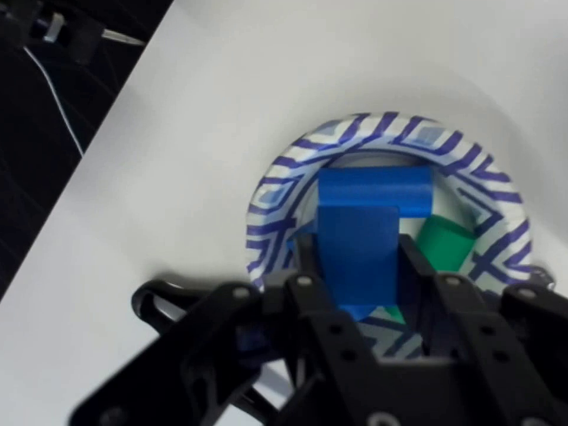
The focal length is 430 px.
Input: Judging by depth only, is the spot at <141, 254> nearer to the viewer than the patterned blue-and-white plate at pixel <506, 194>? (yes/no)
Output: No.
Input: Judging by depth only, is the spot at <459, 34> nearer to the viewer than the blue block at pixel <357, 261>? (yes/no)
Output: No.
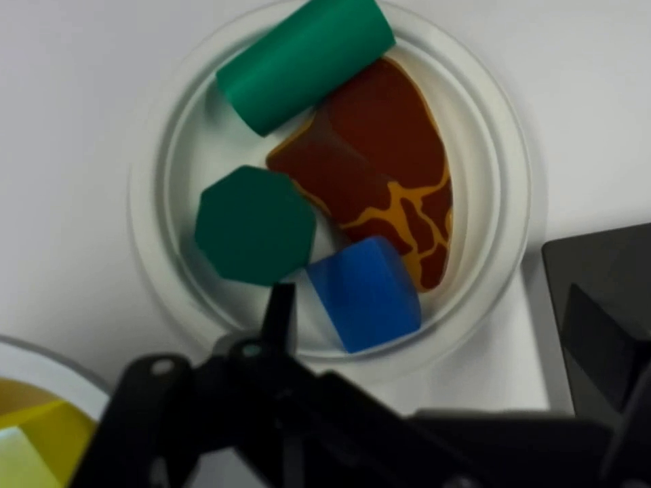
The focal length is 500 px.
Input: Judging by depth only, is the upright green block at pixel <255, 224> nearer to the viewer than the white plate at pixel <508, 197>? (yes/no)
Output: Yes.
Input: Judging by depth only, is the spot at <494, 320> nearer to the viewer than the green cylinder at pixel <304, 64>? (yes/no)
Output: No.
